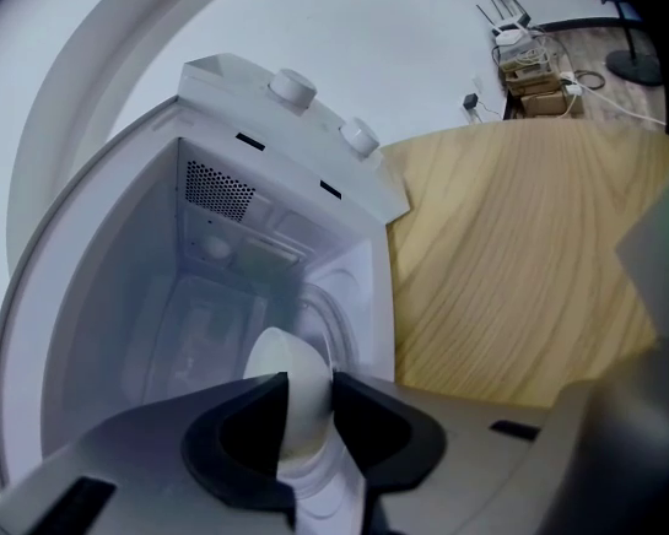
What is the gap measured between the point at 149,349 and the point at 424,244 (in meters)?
0.407

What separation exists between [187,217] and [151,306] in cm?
16.7

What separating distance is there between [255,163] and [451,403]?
6.90 inches

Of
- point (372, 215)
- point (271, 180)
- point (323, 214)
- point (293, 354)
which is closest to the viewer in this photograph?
point (293, 354)

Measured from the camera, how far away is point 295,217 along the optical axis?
0.515ft

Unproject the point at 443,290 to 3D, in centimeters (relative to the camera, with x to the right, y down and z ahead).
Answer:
(9.8, 1.9, 15.5)

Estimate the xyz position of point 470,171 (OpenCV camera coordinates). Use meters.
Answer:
(0.148, -0.104, 0.170)

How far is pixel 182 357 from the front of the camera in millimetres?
223

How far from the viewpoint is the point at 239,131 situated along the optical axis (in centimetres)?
12.0

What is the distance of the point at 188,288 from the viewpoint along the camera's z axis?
0.848 feet

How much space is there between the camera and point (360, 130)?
0.507ft

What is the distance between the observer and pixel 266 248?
196 mm

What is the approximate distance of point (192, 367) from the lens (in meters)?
0.227

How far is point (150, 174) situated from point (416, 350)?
237mm

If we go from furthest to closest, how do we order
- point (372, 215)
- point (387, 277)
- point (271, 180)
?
point (372, 215) → point (387, 277) → point (271, 180)

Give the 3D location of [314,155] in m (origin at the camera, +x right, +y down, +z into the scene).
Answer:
(-0.015, -0.098, 0.149)

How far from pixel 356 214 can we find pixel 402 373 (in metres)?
0.156

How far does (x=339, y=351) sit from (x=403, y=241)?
0.449 feet

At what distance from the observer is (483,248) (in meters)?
0.141

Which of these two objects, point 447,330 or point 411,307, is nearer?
point 447,330

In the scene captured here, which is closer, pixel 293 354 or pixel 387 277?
pixel 293 354

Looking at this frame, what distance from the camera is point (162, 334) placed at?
212 millimetres

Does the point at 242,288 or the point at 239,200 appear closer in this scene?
the point at 239,200
